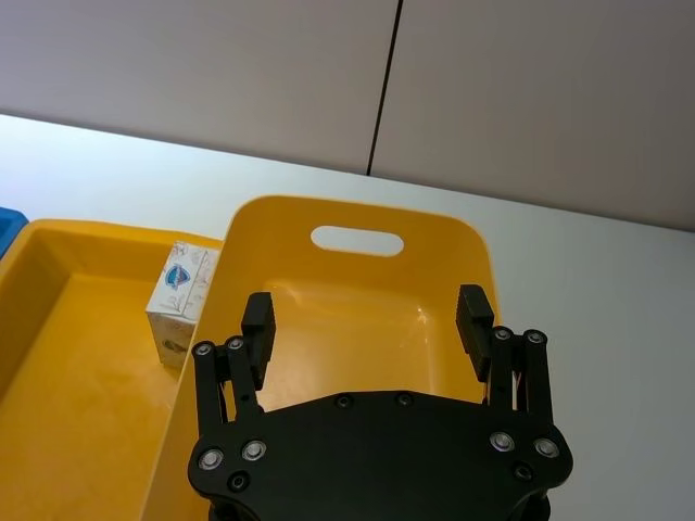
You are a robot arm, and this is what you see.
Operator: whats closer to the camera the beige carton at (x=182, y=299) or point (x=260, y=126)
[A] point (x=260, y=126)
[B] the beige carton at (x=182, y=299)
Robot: B
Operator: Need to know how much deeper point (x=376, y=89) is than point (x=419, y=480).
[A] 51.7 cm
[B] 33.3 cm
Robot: B
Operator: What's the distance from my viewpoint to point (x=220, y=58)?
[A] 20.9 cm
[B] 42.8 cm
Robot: B
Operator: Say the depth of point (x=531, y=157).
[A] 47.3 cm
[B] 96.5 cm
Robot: A
